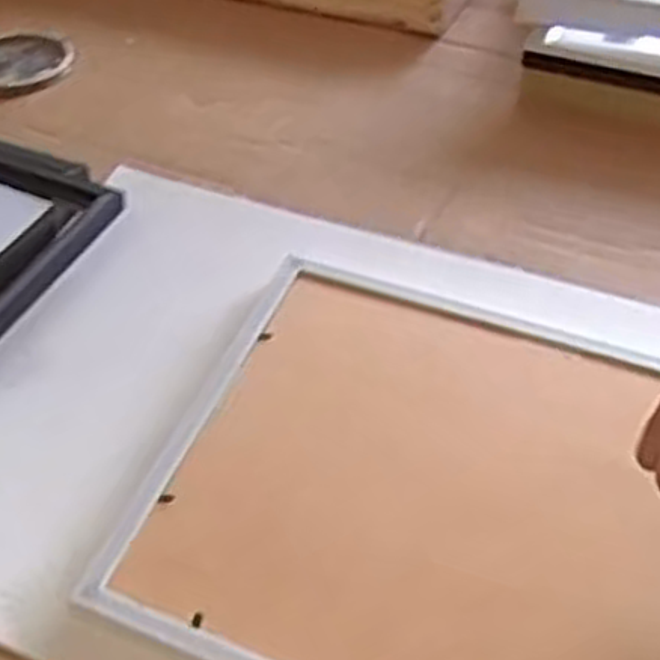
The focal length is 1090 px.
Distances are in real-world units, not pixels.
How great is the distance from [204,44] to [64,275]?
34.4 centimetres

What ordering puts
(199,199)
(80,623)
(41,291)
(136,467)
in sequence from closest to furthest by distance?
(80,623) → (136,467) → (41,291) → (199,199)

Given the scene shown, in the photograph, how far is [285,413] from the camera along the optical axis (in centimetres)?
60.3

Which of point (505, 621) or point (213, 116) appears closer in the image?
point (505, 621)

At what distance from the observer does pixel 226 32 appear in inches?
36.75

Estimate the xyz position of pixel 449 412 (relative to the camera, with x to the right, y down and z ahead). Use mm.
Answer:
(64, 44, 609)

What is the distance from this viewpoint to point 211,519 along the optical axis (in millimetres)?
549

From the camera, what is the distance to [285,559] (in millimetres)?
537

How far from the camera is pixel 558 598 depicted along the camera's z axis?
51.9cm

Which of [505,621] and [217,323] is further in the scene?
[217,323]

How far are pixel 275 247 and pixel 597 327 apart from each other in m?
0.20

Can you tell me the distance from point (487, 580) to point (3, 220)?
1.358 ft

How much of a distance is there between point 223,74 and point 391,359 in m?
0.35

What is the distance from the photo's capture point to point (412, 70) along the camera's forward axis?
89.5 centimetres

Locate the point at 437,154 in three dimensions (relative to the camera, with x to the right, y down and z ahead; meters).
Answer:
(0.077, -0.128, 0.797)

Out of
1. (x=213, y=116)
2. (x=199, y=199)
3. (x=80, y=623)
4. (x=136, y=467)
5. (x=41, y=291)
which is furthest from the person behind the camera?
(x=213, y=116)

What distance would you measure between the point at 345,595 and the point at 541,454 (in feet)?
0.43

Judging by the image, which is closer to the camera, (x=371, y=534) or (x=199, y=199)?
(x=371, y=534)

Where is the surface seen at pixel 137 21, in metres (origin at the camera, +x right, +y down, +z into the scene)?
(-0.171, -0.274, 0.945)

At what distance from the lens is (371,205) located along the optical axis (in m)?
0.75

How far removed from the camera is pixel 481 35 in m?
0.94

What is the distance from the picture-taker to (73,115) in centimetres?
83.2

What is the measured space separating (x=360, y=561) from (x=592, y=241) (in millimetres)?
296
